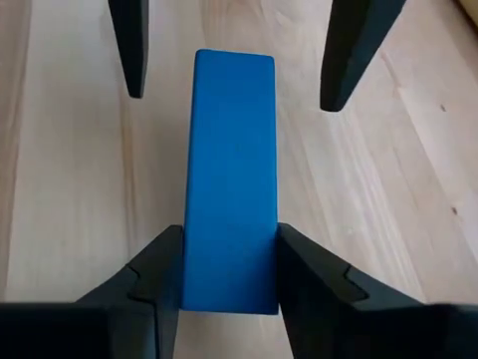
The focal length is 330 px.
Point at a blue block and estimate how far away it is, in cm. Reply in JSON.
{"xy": [231, 187], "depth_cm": 10.3}
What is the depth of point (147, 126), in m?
0.155
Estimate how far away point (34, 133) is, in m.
0.137
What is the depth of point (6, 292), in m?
0.111
